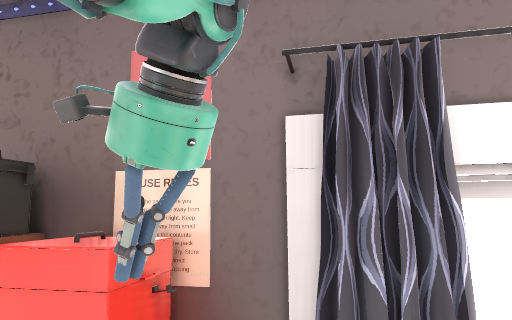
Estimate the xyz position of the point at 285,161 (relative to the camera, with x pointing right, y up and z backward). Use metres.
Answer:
(0.064, -0.003, -0.810)

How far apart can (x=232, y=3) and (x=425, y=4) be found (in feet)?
2.09

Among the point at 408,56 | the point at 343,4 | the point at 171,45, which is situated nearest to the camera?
the point at 171,45

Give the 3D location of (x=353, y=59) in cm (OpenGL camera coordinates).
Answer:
(18.8, 19.4, -72.2)

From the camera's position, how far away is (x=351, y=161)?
0.71 meters

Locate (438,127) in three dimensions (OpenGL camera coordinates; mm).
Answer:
(326, 58, -666)

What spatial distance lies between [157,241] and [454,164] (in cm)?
58.2

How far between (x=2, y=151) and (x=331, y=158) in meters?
0.85

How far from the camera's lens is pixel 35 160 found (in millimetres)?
955

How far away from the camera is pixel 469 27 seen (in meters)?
0.76

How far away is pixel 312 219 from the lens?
762 millimetres

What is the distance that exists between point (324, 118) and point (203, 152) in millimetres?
406

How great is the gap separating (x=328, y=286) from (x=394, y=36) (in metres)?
0.53

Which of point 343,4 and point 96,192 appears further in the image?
point 96,192

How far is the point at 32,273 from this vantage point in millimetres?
624

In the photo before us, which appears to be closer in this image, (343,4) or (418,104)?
(418,104)

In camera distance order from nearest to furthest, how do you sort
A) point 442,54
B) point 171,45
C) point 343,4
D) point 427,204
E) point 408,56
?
point 171,45 → point 427,204 → point 408,56 → point 442,54 → point 343,4

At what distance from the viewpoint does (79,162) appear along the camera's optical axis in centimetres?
92.5

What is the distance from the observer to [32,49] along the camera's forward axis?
3.290 ft

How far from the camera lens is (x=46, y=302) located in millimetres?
612

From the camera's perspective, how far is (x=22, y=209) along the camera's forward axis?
86.4 cm

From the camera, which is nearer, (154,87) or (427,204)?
(154,87)

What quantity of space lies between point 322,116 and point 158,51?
50.9 cm
